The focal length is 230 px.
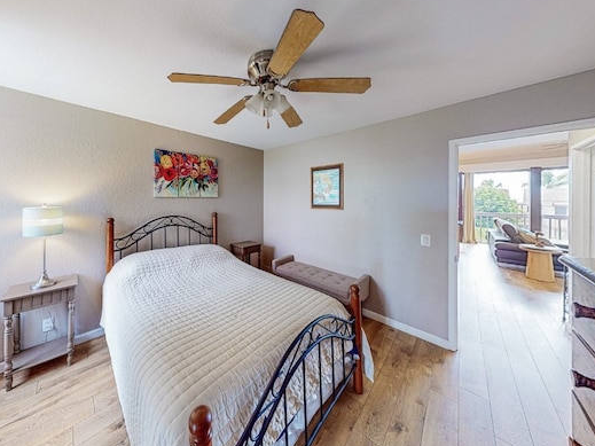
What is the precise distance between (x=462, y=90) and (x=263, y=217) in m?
3.11

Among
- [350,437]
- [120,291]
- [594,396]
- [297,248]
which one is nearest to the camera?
[594,396]

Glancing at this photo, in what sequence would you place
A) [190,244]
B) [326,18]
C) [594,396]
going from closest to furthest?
[594,396] → [326,18] → [190,244]

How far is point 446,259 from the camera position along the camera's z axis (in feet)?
8.49

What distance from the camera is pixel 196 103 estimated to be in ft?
7.18

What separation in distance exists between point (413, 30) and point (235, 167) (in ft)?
9.29

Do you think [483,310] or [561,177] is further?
[561,177]

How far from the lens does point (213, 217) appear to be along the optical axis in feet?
10.8

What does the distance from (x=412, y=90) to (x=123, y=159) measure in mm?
3052

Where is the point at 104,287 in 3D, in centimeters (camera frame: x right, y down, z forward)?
(-199, 66, 218)

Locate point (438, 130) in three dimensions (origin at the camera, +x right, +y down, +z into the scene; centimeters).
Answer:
(141, -96, 257)

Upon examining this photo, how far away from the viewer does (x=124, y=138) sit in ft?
8.00

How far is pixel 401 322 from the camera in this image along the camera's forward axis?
2.91m

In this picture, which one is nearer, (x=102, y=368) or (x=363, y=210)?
(x=102, y=368)

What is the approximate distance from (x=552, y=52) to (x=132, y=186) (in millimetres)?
3775

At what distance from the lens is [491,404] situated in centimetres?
192

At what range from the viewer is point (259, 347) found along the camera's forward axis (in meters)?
1.29

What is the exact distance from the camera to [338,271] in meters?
3.37

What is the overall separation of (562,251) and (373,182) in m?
4.30

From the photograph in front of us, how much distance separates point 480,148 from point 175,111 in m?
6.21

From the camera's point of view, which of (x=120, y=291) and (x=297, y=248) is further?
(x=297, y=248)

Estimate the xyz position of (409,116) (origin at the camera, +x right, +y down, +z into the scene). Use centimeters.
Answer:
(121, -119, 274)

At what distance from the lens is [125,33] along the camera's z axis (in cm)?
125
